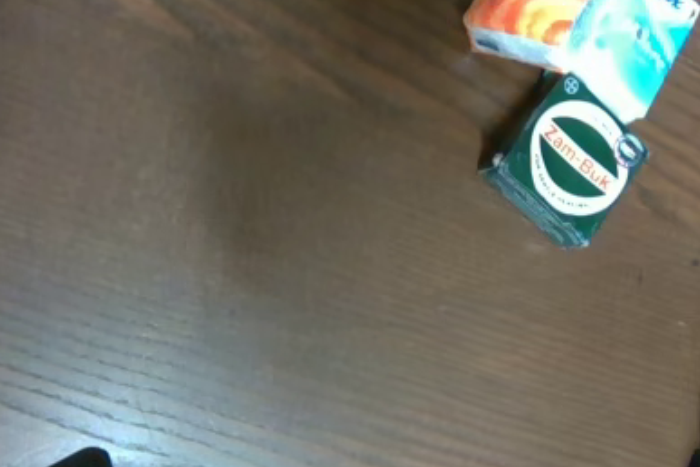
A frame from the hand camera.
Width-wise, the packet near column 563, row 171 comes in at 6.1 cm.
